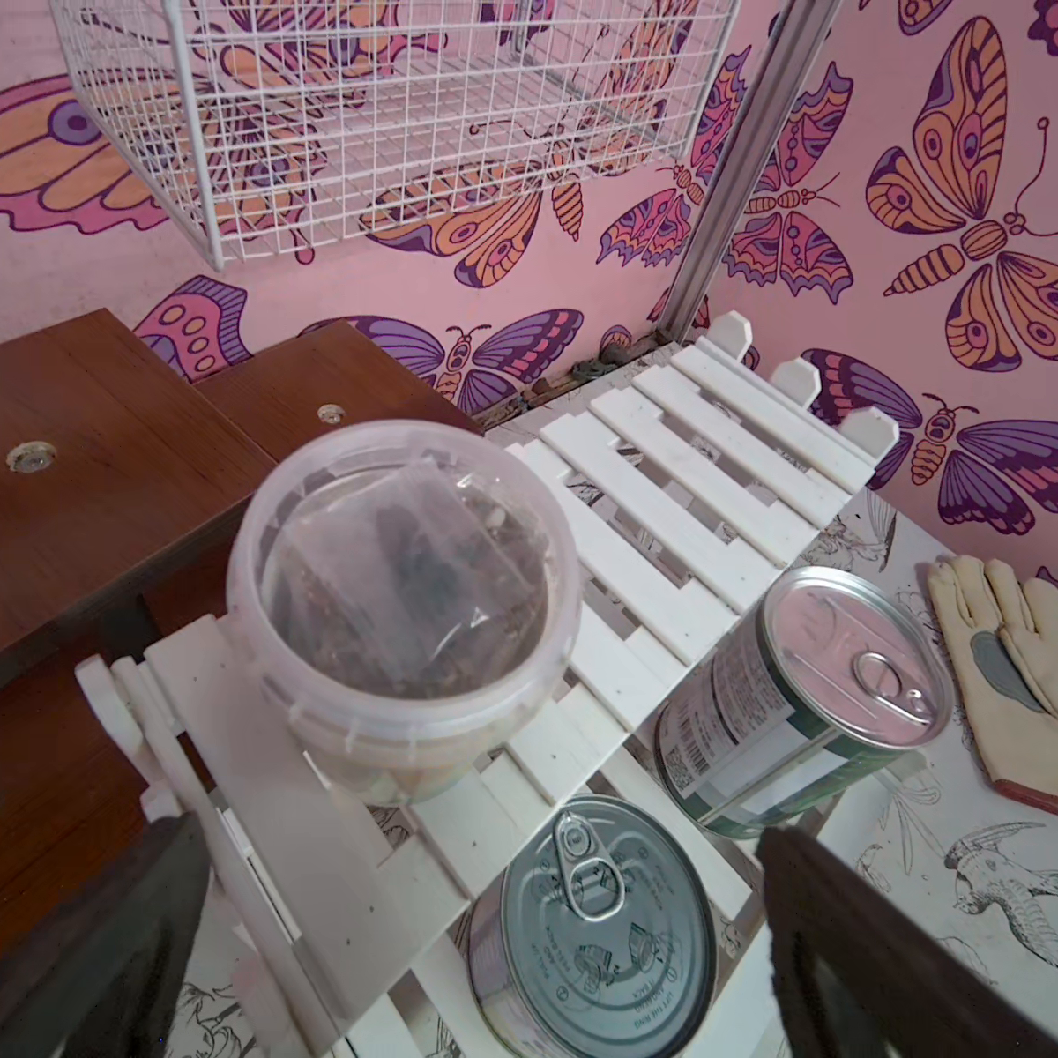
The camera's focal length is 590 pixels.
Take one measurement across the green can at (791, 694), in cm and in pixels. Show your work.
Actual size ≈ 13.3 cm
Endpoints: (659, 769), (917, 624)
Apparent size = √((917 - 659)² + (769 - 624)²) = 296 px
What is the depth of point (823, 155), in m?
0.638
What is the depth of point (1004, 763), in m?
0.488
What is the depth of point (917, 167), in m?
0.583
